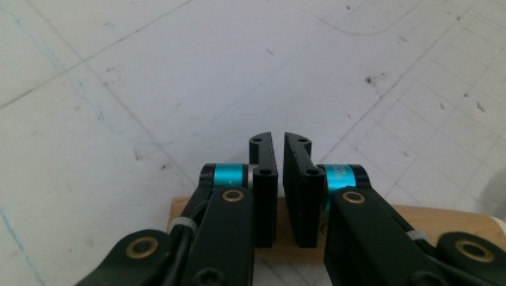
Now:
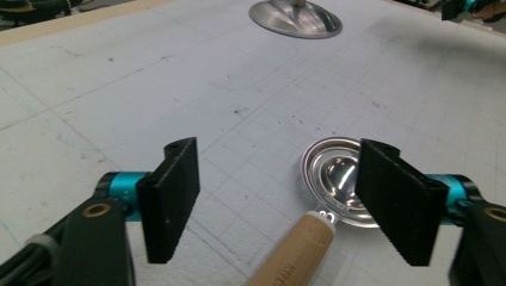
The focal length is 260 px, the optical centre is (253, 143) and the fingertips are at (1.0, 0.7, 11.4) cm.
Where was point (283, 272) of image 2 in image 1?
out of view
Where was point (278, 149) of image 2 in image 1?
[447, 163]
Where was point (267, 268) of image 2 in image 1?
out of view
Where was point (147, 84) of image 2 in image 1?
[221, 18]
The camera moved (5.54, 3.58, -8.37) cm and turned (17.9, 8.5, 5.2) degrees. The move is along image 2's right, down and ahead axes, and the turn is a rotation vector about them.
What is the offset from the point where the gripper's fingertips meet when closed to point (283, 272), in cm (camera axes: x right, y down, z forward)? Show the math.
Match in image 1: out of view, so can't triangulate
Estimated depth ≈ 12.7 cm
Right of the camera = (x − centre x) × depth ÷ focal length = (283 − 253) × 12.7 ÷ 260 = 1.5 cm
Down from the camera = (y − centre y) × depth ÷ focal length = (272 − 143) × 12.7 ÷ 260 = 6.3 cm
Offset = (right, down, depth) − fingertips = (1.5, 6.3, 12.7) − (1.0, 0.7, 11.4) = (0.5, 5.6, 1.3) cm
Would the fingertips close on that exact spot? no
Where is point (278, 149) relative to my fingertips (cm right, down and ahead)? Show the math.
Match in image 1: (447, 163)
Lens distortion: small
Without the rotation = (447, 163) rotated by (-17.9, -8.5, -5.2) degrees = (407, 227)
Parallax in x = 407 − 278 = 129 px
Pixels from centre = 407 − 253 = 154 px
Depth = (focal length × move right − pixels from centre × move ahead) ÷ parallax = (260 × 5.54 − 154 × (-8.37)) ÷ 129 = (1440.4 − (-1288.98)) ÷ 129 = 2729.38 ÷ 129 = 21.2 cm
Right of the camera = (x − centre x) × depth ÷ focal length = (278 − 253) × 21.2 ÷ 260 = 2.0 cm
Down from the camera = (y − centre y) × depth ÷ focal length = (149 − 143) × 21.2 ÷ 260 = 0.5 cm
Offset = (right, down, depth) − fingertips = (2.0, 0.5, 21.2) − (1.0, 0.7, 11.4) = (1.0, -0.2, 9.8) cm
Would the fingertips close on that exact spot? no
